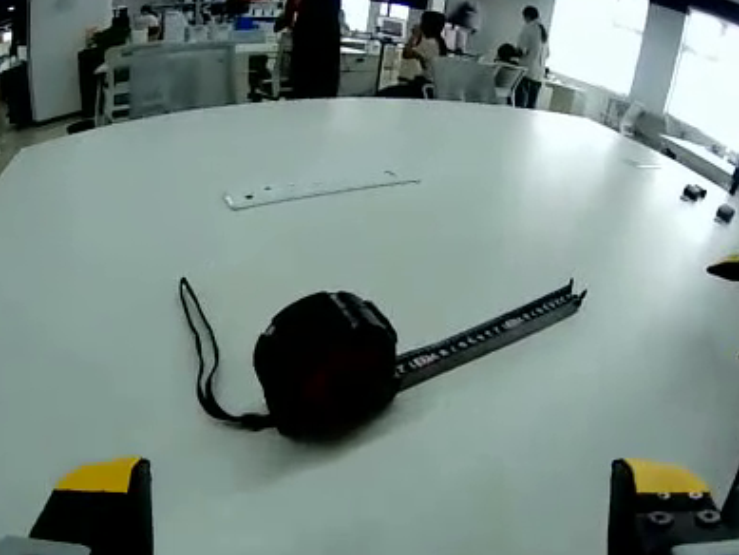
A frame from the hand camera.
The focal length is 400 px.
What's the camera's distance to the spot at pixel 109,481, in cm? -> 7.6
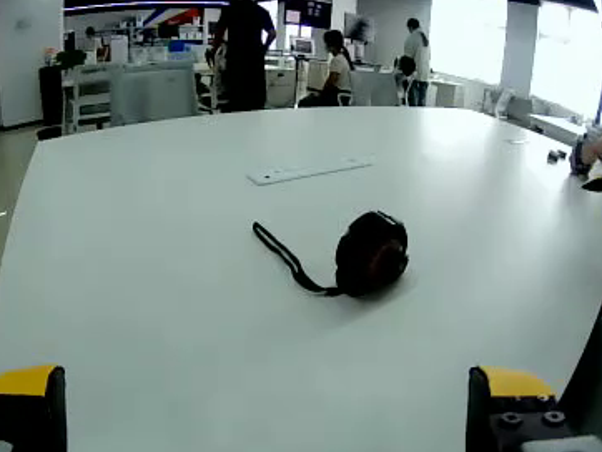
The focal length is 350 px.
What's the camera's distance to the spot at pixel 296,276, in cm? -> 40.5
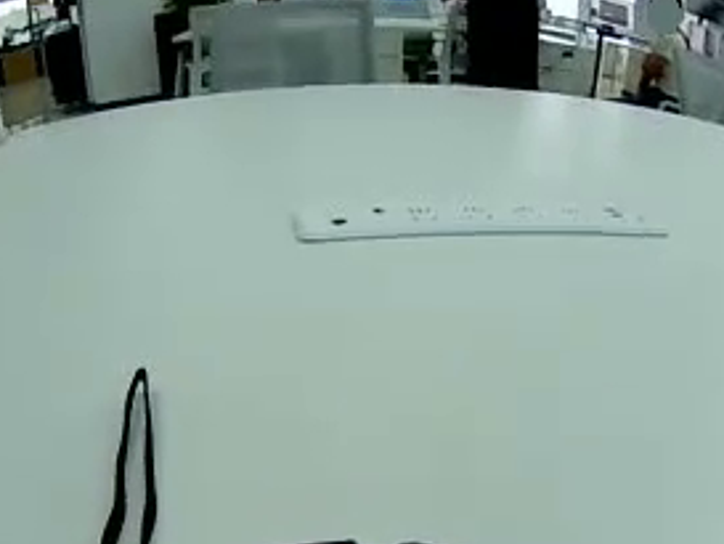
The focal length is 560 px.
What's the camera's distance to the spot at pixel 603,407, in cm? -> 23.1
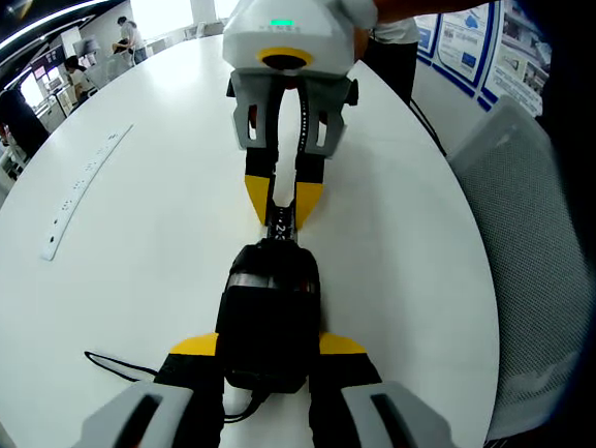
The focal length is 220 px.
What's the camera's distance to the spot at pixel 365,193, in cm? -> 23.1
